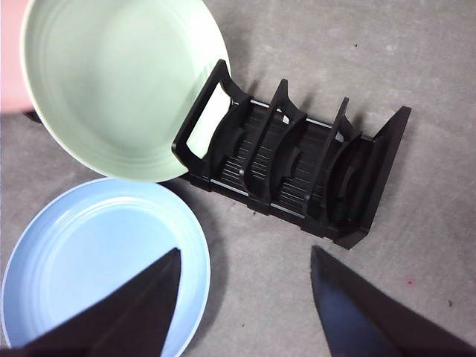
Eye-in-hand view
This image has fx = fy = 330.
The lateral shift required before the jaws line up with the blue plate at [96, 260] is fifteen centimetres left.
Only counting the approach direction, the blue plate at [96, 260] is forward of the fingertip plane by nineteen centimetres.
